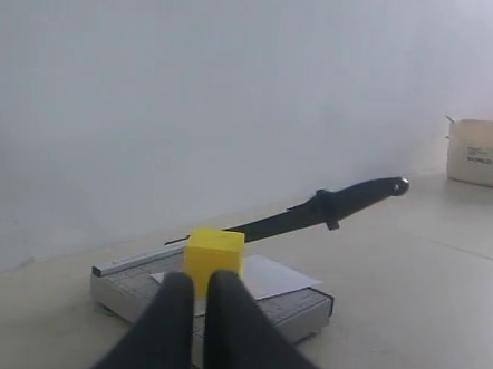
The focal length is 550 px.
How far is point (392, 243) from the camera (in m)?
0.91
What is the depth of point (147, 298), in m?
0.60
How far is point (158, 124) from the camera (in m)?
0.84
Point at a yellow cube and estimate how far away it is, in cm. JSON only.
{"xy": [212, 251], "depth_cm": 58.8}
